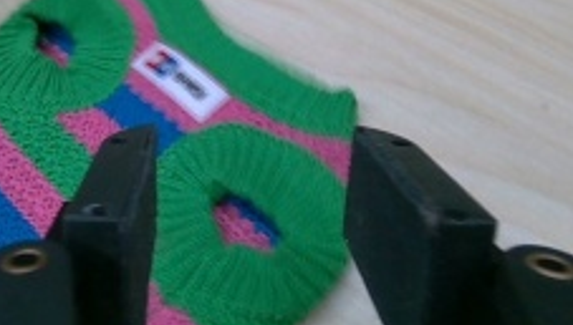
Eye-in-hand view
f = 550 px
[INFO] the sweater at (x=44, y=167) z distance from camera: 175 mm
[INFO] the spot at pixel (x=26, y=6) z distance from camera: 194 mm
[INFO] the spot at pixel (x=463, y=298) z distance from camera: 77 mm
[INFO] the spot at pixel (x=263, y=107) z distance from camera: 183 mm
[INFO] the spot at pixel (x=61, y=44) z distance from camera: 198 mm
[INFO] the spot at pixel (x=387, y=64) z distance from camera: 199 mm
